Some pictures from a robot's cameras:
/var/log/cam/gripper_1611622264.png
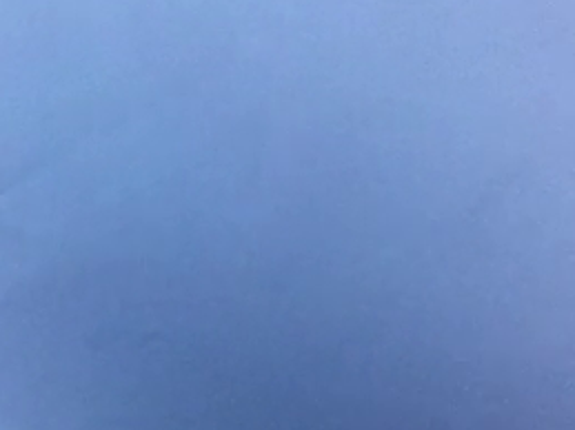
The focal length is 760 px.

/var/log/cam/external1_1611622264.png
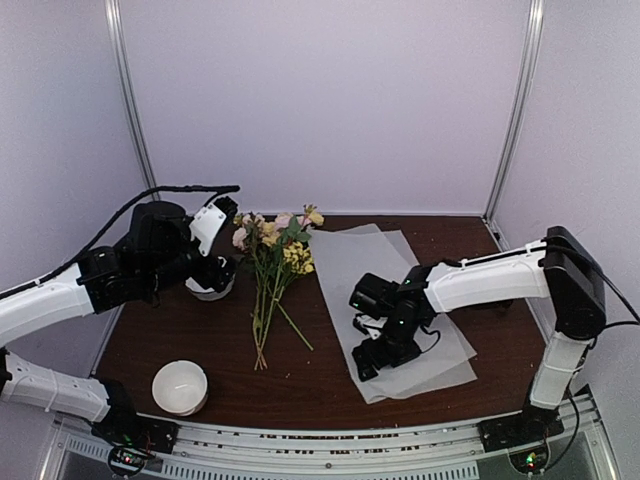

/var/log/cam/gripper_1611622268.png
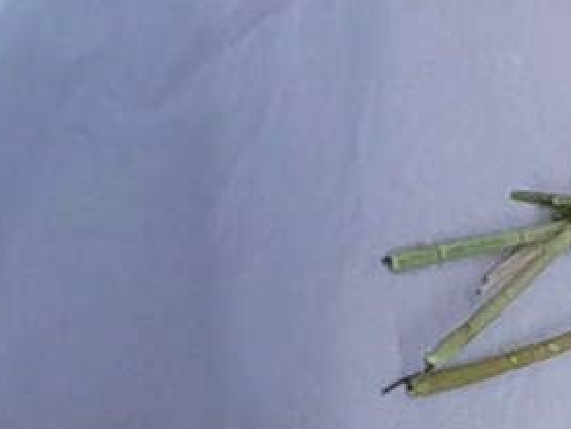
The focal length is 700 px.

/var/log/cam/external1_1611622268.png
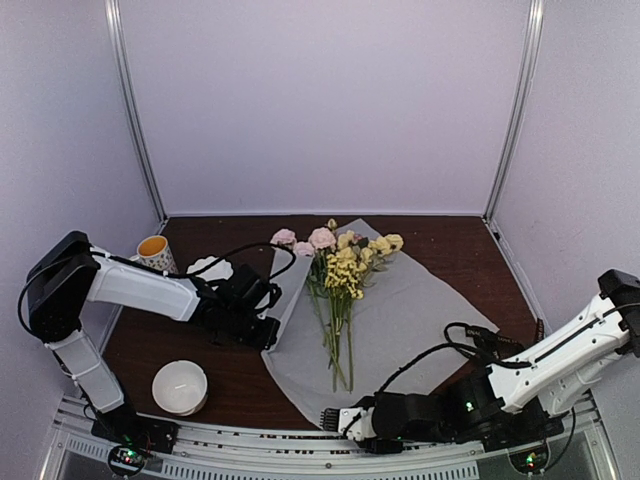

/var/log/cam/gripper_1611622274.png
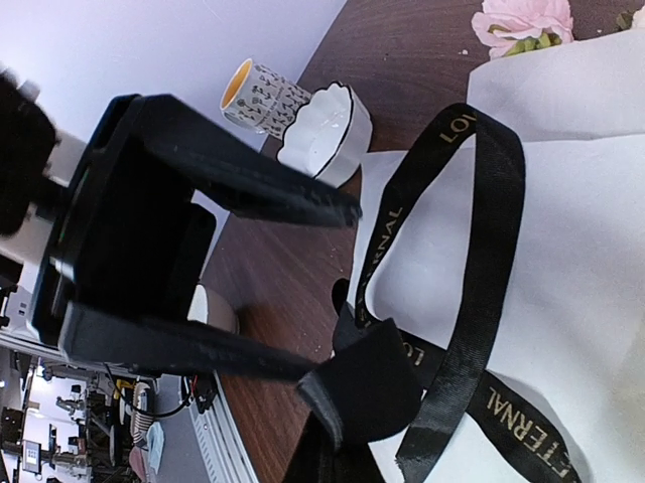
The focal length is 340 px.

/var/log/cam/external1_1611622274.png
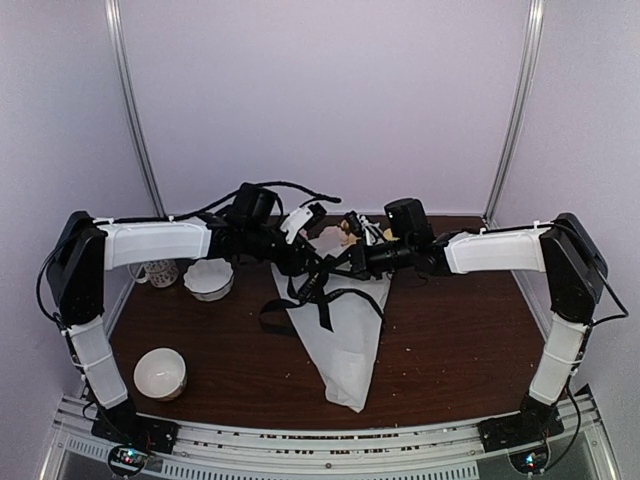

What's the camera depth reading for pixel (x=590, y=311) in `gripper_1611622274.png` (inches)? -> approximately 4.2 inches
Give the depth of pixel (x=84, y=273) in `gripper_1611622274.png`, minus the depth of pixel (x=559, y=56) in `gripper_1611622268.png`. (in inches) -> -5.8 inches
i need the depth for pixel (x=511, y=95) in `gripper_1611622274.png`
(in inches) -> approximately 7.0 inches
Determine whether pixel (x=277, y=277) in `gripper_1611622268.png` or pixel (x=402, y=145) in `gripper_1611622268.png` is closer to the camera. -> pixel (x=277, y=277) in `gripper_1611622268.png`
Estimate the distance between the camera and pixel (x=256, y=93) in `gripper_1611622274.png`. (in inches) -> approximately 17.0 inches
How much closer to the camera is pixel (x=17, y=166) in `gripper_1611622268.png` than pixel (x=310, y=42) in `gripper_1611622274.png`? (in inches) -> 18.8 inches
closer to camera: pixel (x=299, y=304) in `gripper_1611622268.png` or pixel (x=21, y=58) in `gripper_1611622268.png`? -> pixel (x=21, y=58) in `gripper_1611622268.png`
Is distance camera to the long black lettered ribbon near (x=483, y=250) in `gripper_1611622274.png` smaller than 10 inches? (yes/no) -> yes
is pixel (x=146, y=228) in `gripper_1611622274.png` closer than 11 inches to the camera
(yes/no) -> yes
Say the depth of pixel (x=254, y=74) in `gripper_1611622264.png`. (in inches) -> approximately 2.8 inches
